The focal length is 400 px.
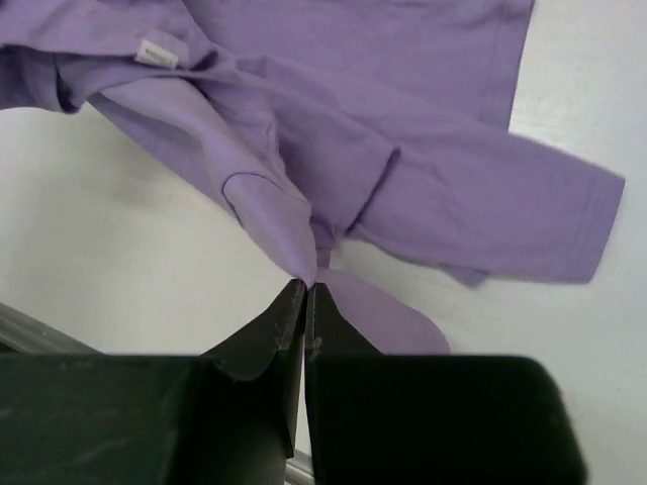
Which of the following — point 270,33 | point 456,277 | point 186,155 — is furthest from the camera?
point 270,33

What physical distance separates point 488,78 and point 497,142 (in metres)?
0.06

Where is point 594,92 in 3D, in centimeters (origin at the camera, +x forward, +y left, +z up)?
(29.0, -20.1, 11.6)

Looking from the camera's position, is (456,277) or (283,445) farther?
(456,277)

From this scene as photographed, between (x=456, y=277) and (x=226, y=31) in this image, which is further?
(x=226, y=31)

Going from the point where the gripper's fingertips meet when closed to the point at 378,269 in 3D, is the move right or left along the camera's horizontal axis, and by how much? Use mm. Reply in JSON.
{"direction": "right", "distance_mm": 54}

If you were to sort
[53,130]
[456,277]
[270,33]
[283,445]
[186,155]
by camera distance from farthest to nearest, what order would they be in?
1. [53,130]
2. [270,33]
3. [456,277]
4. [186,155]
5. [283,445]

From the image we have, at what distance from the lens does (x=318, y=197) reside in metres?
0.35

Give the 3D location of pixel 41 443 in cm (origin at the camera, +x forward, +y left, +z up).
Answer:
(3.0, 2.2, -1.5)

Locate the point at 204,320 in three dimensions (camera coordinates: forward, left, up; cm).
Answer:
(42.3, 12.7, -7.7)

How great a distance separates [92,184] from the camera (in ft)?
1.62

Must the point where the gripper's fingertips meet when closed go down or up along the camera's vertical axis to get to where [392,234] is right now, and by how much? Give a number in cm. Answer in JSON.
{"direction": "up", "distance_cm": 2.8}

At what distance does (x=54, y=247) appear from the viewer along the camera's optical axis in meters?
0.52

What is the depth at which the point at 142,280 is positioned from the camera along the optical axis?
0.46 meters

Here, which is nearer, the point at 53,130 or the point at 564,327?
the point at 564,327

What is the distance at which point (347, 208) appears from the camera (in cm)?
34.9

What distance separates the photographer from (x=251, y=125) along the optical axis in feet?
0.95

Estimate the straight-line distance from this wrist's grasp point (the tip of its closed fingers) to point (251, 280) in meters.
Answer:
0.26

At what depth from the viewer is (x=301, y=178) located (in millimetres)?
359

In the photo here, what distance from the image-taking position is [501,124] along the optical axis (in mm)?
314

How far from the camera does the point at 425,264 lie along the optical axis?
1.095 ft

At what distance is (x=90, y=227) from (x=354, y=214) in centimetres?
35.2

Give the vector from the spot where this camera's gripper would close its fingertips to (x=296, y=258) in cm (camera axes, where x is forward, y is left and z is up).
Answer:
(0.6, 0.4, 1.3)

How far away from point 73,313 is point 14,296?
12.4 centimetres

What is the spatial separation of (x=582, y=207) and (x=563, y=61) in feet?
0.37

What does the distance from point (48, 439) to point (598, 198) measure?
13.52 inches

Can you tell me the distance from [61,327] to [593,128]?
0.62 meters
